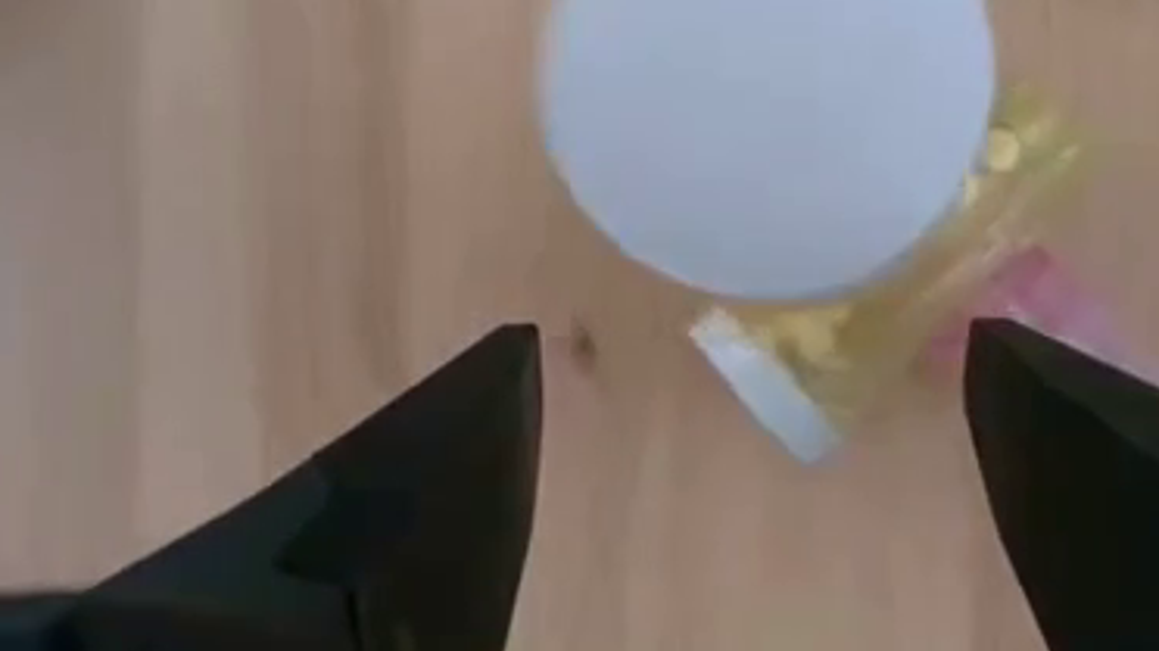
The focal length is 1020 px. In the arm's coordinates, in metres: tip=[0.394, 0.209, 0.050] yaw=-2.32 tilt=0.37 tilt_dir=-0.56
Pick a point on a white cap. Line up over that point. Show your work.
White cap: at (771, 54)
Going straight down, the gripper lands at: (761, 322)
Gap right in the picture ≈ 0.000 m
Gap up in the picture ≈ 0.033 m
Picture right, in the arm's axes = (cos(yaw), sin(yaw)) = (cos(-2.32), sin(-2.32)) = (-0.681, -0.732)
Picture up, in the arm's axes = (-sin(yaw), cos(yaw)) = (0.732, -0.681)
Move = gap right * picture right + gap up * picture up = 0.000 * (-0.681, -0.732) + 0.033 * (0.732, -0.681) = (0.024, -0.022) m
Target = tip + move = (0.394, 0.209) + (0.024, -0.022) = (0.418, 0.187) m
Distance to move = sqrt(0.024^2 + (-0.022)^2) = 0.033 m
Lined up already (within 0.02 m)? 0.033 >= 0.02, so no
